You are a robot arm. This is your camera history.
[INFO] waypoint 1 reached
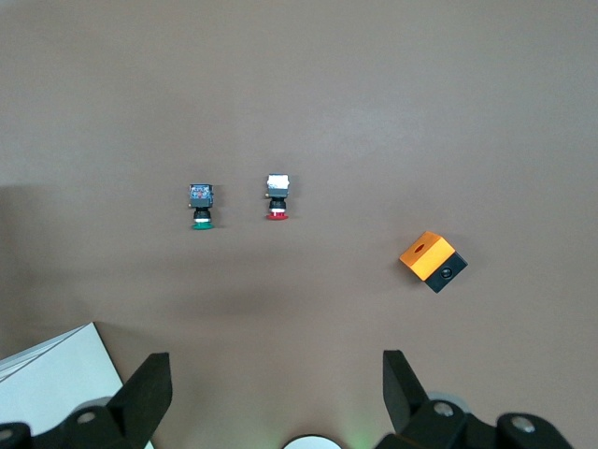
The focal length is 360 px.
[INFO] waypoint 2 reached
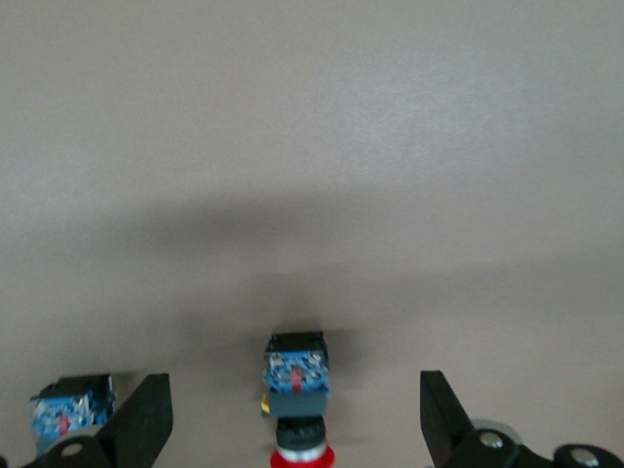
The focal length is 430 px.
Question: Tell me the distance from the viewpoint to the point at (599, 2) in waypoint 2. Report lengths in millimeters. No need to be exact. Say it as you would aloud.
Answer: two hundred twenty-four millimetres

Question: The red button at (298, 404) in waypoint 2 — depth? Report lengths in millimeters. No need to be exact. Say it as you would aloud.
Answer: two hundred thirty-three millimetres

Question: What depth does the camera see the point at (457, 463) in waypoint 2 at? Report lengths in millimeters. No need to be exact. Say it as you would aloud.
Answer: ninety-six millimetres

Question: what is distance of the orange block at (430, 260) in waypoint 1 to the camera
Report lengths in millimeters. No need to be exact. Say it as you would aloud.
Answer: five hundred eighty-six millimetres

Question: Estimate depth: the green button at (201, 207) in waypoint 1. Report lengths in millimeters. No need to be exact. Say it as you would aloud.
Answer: six hundred twenty-six millimetres

